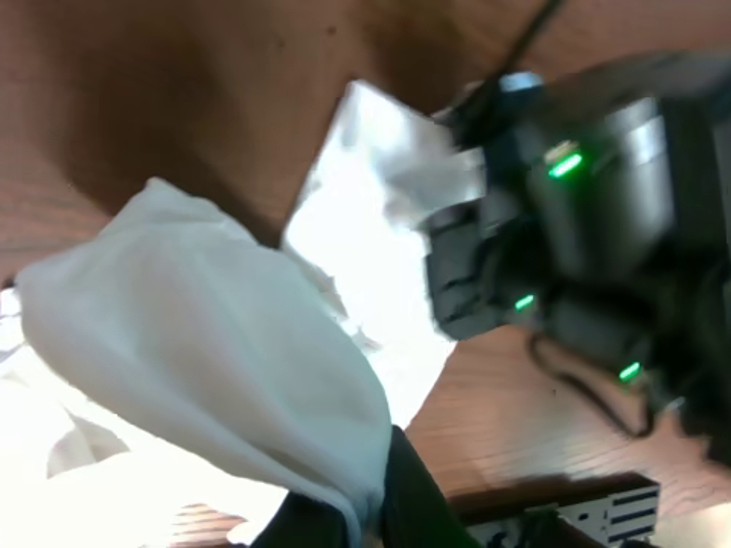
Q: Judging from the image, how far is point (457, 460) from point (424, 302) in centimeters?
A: 15.1
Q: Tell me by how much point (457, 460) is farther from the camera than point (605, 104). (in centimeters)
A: 28.6
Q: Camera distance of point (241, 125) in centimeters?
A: 32.1
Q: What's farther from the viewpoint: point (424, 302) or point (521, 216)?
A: point (424, 302)
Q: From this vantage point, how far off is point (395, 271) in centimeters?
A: 38.2
